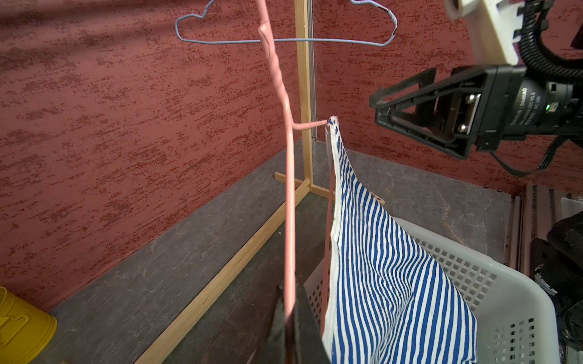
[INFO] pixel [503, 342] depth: 10.9 inches.
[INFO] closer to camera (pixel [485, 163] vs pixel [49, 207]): Pixel [49, 207].
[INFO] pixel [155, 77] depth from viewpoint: 18.5 inches.
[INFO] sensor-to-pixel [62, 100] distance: 14.9 inches.
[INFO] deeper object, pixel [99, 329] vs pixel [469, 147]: Pixel [99, 329].
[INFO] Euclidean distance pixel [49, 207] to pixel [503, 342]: 31.5 inches.
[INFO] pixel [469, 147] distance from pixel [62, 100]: 24.2 inches.
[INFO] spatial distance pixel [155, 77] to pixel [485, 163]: 36.0 inches.
